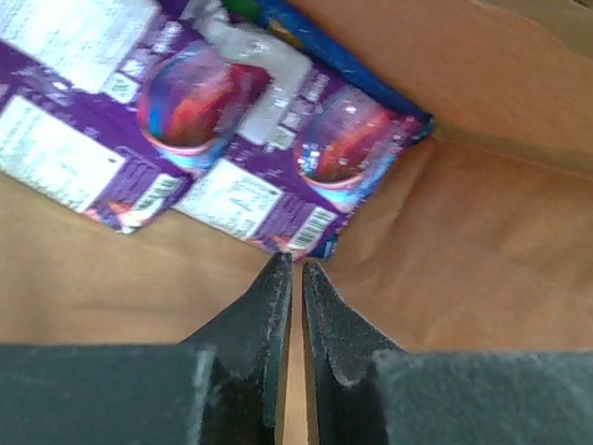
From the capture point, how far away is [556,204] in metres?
0.219

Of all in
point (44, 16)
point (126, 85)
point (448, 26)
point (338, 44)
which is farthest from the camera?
point (338, 44)

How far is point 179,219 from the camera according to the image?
0.323 metres

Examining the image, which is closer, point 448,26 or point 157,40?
point 448,26

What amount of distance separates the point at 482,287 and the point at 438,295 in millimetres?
30

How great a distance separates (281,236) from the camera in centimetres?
33.1

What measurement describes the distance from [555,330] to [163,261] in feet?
0.727

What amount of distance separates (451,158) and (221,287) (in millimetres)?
171

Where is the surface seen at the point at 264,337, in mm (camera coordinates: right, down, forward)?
(-6, 20, 87)

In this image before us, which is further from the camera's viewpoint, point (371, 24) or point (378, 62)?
point (378, 62)

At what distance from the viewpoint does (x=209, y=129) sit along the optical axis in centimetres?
26.8

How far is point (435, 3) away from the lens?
0.569 ft

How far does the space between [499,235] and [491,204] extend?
0.074ft

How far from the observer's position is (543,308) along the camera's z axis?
193 millimetres

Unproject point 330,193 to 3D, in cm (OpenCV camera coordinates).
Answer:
(2.2, -1.9, 31.4)

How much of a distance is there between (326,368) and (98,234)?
253mm

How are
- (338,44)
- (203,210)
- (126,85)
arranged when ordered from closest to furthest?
1. (126,85)
2. (338,44)
3. (203,210)

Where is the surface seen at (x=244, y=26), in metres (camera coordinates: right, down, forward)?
(-0.028, -0.106, 0.261)

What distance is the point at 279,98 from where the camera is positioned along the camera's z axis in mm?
277

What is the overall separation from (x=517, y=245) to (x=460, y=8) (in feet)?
0.367

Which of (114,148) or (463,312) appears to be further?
(114,148)

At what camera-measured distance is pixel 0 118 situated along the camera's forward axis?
24.2cm

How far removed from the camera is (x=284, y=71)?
27.2 cm
